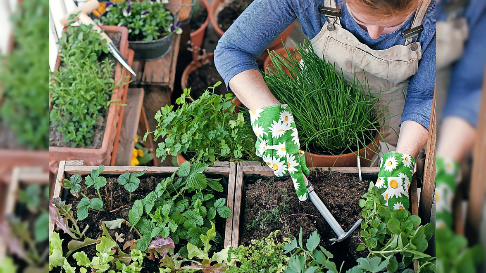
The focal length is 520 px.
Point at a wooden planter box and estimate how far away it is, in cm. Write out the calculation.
Position in the image: (151, 170)
Edges: (58, 173), (232, 188)
Apparent span = √((232 - 58)² + (188 - 173)²) = 175 px
Physical span ≈ 39.2 cm
Depth = focal length × physical span / apparent span = 520 × 39.2 / 175 = 116.5 cm
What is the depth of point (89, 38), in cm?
146.0
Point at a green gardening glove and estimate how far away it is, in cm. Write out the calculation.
Position in the image: (279, 144)
Edges: (263, 107), (304, 200)
Apparent span = √((304 - 263)² + (200 - 107)²) = 102 px
Physical span ≈ 21.8 cm
Depth = focal length × physical span / apparent span = 520 × 21.8 / 102 = 111.1 cm
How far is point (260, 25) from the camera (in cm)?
117.8
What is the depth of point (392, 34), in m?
1.15
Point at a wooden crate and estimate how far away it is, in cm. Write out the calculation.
Position in the image: (269, 173)
Edges: (228, 198), (415, 180)
Apparent span = √((415 - 228)² + (198 - 180)²) = 188 px
Physical span ≈ 40.4 cm
Depth = focal length × physical span / apparent span = 520 × 40.4 / 188 = 111.7 cm
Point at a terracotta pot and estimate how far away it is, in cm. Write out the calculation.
Position in the image: (110, 118)
Edges: (56, 172), (127, 31)
Apparent span = √((127 - 56)² + (172 - 31)²) = 158 px
Physical span ≈ 40.2 cm
Depth = focal length × physical span / apparent span = 520 × 40.2 / 158 = 132.3 cm
